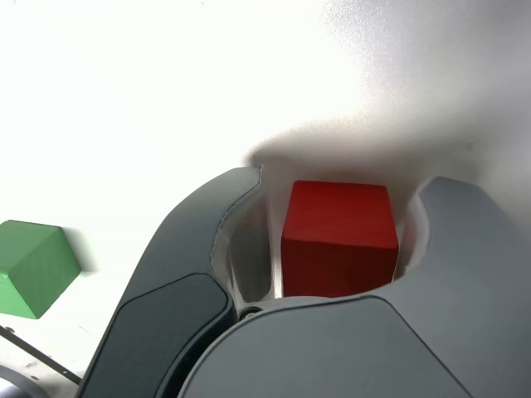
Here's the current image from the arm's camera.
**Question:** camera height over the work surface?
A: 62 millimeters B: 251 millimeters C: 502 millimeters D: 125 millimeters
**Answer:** D

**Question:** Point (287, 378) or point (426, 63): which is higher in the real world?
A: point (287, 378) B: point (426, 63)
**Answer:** A

